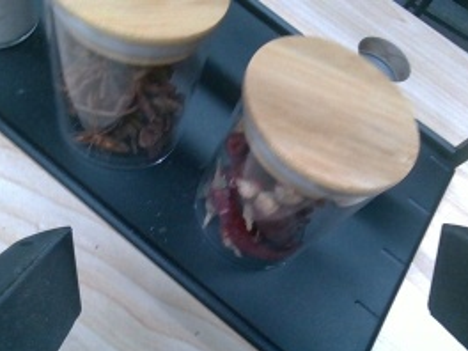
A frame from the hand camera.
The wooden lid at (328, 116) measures 6.4 centimeters across.
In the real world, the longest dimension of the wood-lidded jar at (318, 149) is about 9.7 centimeters.
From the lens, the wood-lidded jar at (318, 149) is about 12.3 centimeters away.
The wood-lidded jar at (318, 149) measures 5.4 centimeters across.
